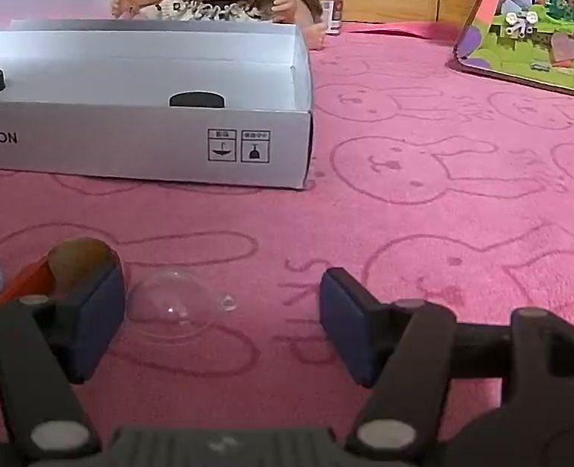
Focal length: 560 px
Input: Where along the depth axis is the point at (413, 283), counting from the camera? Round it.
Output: ~0.20 m.
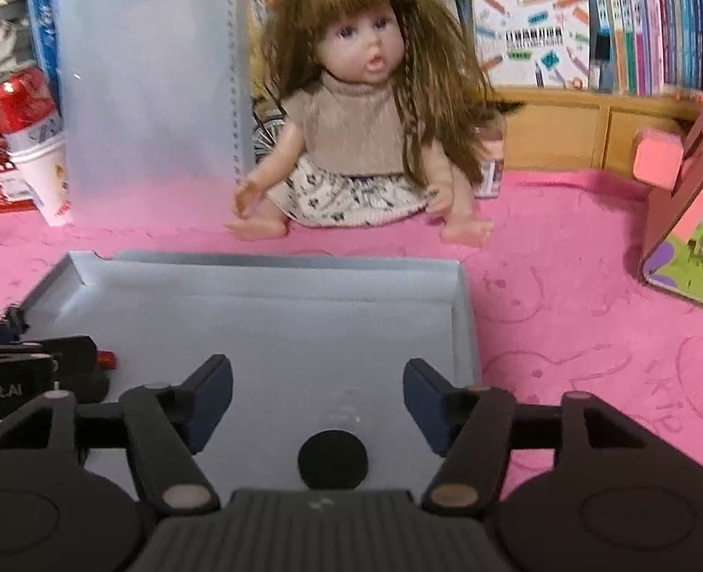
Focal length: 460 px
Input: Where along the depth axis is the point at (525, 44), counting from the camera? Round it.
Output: ~0.36 m.
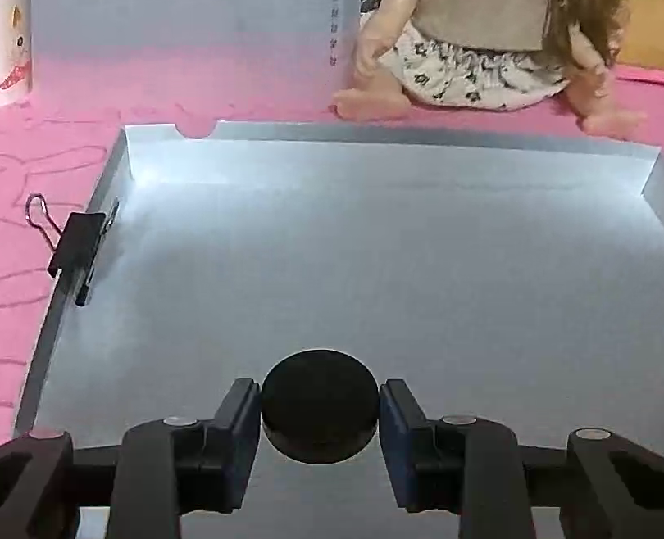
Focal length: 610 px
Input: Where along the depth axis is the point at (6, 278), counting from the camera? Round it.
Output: ~0.25 m.
